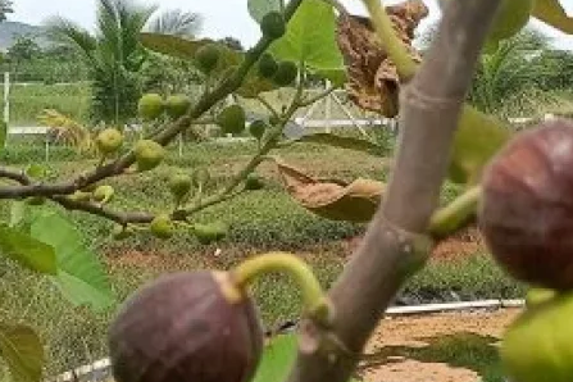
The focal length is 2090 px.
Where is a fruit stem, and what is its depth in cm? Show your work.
Pixel: (292, 272)
Edge pixels: (246, 260), (333, 307)
Size in pixels = sqrt((333 - 246)^2 + (307 - 260)^2) = 99 px
Real size: about 2.6 cm
Distance from the camera = focal length * real size / size in pixels = 2090 * 2.6 / 99 = 54.9 cm
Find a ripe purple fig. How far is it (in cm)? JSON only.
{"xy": [565, 205], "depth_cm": 53.2}
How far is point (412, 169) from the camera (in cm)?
54.1
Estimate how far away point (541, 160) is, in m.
0.54
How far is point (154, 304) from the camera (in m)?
0.57
